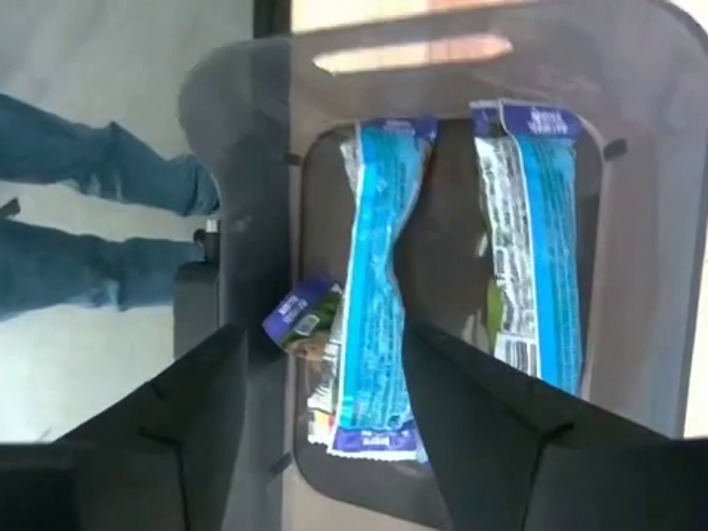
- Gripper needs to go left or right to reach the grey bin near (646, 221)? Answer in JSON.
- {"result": "right"}
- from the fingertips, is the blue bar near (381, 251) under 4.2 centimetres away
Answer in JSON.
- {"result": false}
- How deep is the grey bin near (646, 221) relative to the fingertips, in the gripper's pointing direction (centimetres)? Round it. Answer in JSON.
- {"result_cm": 6}
